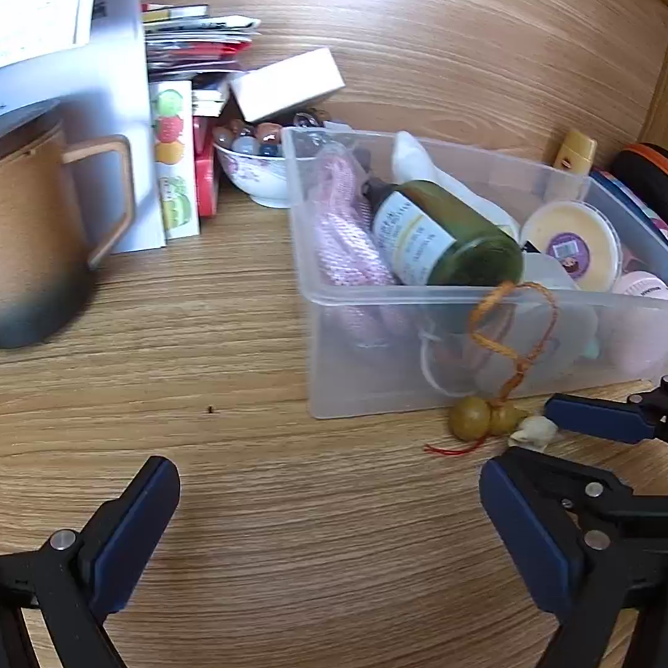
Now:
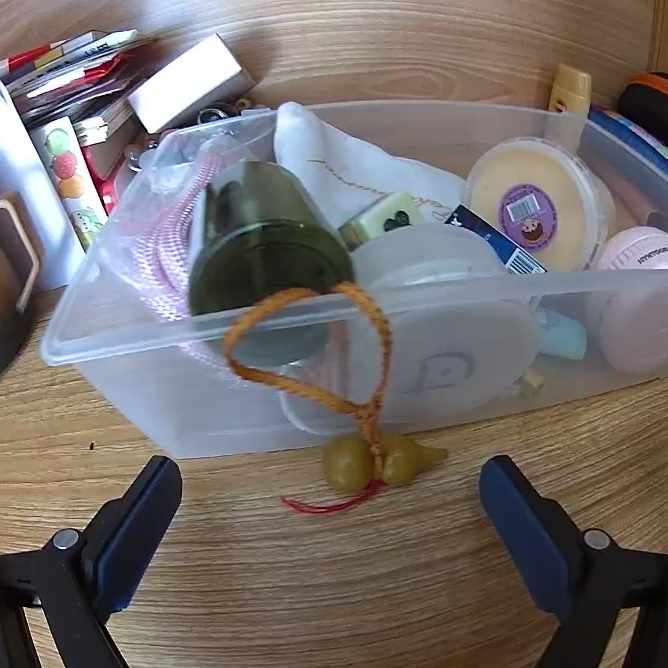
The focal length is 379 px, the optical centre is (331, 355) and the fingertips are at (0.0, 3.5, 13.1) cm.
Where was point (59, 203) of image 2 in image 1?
[152, 165]
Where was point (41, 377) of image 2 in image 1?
[120, 339]
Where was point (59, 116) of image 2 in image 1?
[174, 78]
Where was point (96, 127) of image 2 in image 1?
[211, 100]
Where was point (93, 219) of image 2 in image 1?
[179, 189]
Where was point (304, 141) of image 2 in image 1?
[423, 167]
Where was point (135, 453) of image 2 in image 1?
[268, 415]
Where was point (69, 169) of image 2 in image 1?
[172, 134]
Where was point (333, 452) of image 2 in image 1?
[463, 409]
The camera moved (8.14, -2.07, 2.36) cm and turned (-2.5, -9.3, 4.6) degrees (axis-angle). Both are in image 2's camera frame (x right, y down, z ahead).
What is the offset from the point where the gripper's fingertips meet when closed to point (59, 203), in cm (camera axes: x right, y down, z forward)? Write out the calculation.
In image 1: (152, 165)
Lens distortion: too large to triangulate
Depth ≈ 17.2 cm
Right of the camera ≈ -16.4 cm
Down from the camera ≈ -9.2 cm
From the fingertips = (right, down, depth) - fingertips = (-16.4, -9.2, 17.2) - (0.0, 3.5, 13.1) = (-16.4, -12.7, 4.1) cm
Between the fingers? no
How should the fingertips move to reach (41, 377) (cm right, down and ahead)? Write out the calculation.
In image 1: (120, 339)
Lens distortion: too large to triangulate
Depth ≈ 16.6 cm
Right of the camera ≈ -16.2 cm
Down from the camera ≈ 1.3 cm
From the fingertips = (right, down, depth) - fingertips = (-16.2, 1.3, 16.6) - (0.0, 3.5, 13.1) = (-16.2, -2.2, 3.5) cm
Between the fingers? no
